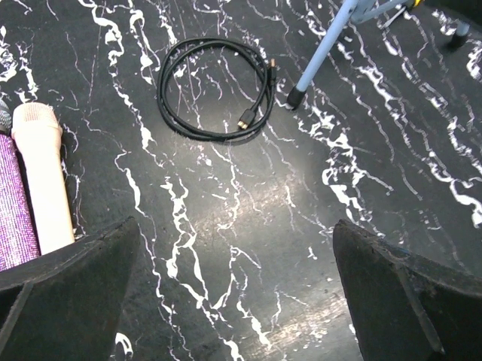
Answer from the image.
<question>Which half, bottom or top, does the cream microphone occupy after the frame is given a three-quarter turn clockwise?</question>
<answer>bottom</answer>
<question>If the cream microphone slid straight toward the gripper, which way would it move across this image, right or left?</question>
<answer>right</answer>
